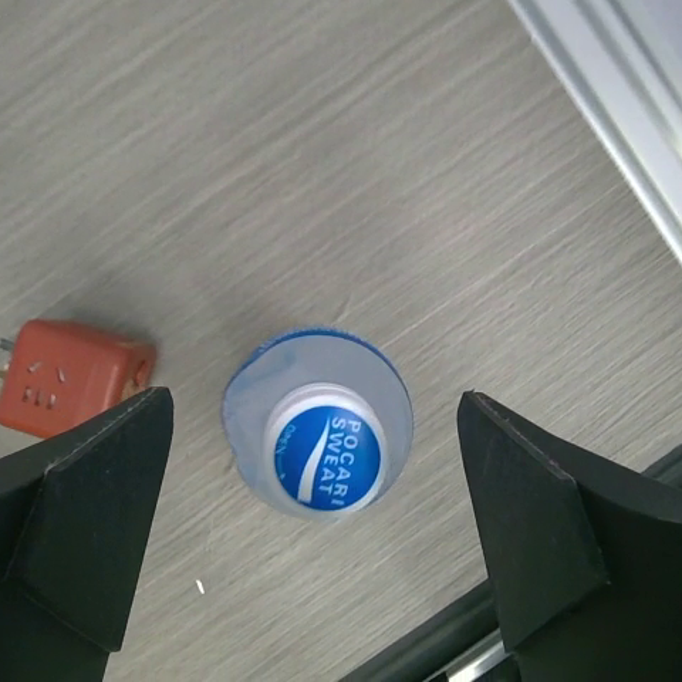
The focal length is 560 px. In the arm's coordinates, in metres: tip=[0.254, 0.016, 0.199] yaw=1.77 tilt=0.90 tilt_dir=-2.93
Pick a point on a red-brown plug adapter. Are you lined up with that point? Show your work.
Red-brown plug adapter: at (70, 377)
Where the gripper would land, going straight down: (312, 407)
Error right in the picture ≈ -0.123 m
Error up in the picture ≈ 0.002 m
Picture right, in the arm's axes = (cos(yaw), sin(yaw)) = (cos(1.77), sin(1.77)) = (-0.198, 0.980)
Picture up, in the arm's axes = (-sin(yaw), cos(yaw)) = (-0.980, -0.198)
Move = error right * picture right + error up * picture up = -0.123 * (-0.198, 0.980) + 0.002 * (-0.980, -0.198) = (0.022, -0.121) m
Target = tip + move = (0.254, 0.016) + (0.022, -0.121) = (0.276, -0.105) m
Length of the move = sqrt(0.022^2 + (-0.121)^2) = 0.123 m
Lined up (within 0.02 m)? 0.123 >= 0.02, so no
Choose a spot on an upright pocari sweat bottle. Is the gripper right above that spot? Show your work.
Upright pocari sweat bottle: at (324, 455)
Where the gripper would land, going straight down: (312, 407)
Error right in the picture ≈ 0.004 m
Error up in the picture ≈ -0.013 m
Picture right, in the arm's axes = (cos(yaw), sin(yaw)) = (cos(1.77), sin(1.77)) = (-0.198, 0.980)
Picture up, in the arm's axes = (-sin(yaw), cos(yaw)) = (-0.980, -0.198)
Move = error right * picture right + error up * picture up = 0.004 * (-0.198, 0.980) + (-0.013) * (-0.980, -0.198) = (0.012, 0.006) m
Target = tip + move = (0.254, 0.016) + (0.012, 0.006) = (0.266, 0.022) m
Length of the move = sqrt(0.012^2 + 0.006^2) = 0.013 m
Lined up (within 0.02 m)? 0.013 < 0.02, so yes
